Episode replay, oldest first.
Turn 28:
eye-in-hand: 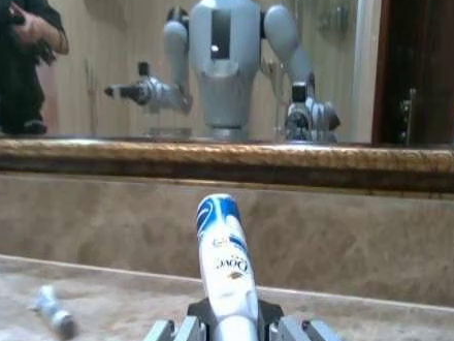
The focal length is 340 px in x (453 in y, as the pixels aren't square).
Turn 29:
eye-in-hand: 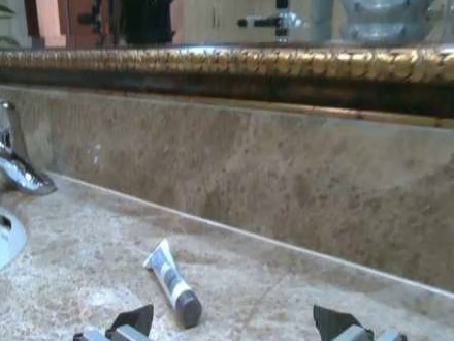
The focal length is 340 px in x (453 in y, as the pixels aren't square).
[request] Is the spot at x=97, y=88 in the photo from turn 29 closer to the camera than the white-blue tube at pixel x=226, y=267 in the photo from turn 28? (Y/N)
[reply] N
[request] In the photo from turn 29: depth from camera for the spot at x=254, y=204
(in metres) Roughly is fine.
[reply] 0.4
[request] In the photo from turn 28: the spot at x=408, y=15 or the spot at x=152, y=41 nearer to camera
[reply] spot at x=408, y=15
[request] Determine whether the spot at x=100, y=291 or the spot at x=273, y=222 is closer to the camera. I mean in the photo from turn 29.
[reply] spot at x=100, y=291
